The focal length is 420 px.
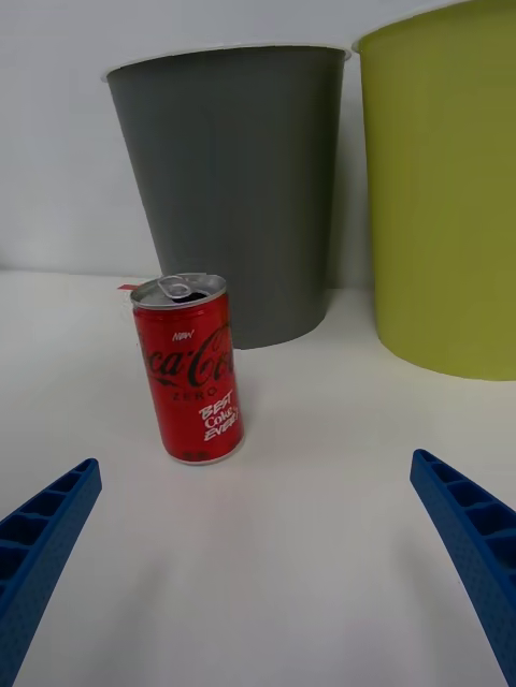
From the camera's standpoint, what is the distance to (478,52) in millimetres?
217

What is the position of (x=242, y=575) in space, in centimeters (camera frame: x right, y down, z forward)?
(-0.6, 10.4, 18.9)

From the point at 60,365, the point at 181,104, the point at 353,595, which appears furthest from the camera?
the point at 60,365

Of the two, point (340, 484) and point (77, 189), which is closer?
point (340, 484)

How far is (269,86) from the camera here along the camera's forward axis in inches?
11.13

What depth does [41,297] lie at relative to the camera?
1.892 feet

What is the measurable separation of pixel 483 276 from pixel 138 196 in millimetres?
449

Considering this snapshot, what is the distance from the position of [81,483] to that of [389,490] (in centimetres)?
16.3

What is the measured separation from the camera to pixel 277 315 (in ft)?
1.237

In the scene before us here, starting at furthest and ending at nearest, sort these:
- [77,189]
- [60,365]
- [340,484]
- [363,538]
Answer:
[77,189]
[60,365]
[340,484]
[363,538]

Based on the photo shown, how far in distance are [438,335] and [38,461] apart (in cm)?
29.2

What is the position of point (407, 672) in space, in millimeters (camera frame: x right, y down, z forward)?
(54, 118, 150)

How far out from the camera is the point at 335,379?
330 mm

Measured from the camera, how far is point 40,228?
661mm

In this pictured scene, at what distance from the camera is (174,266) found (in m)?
0.375

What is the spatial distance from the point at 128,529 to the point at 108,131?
0.501 metres

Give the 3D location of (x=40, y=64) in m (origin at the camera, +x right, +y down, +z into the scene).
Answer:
(-0.272, -0.352, 0.525)

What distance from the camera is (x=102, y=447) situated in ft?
0.914

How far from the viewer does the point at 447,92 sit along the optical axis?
0.770 feet

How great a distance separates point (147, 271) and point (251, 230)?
325 mm

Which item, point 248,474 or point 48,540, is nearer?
point 48,540

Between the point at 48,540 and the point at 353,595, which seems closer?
the point at 48,540

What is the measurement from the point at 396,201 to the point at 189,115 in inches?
6.13
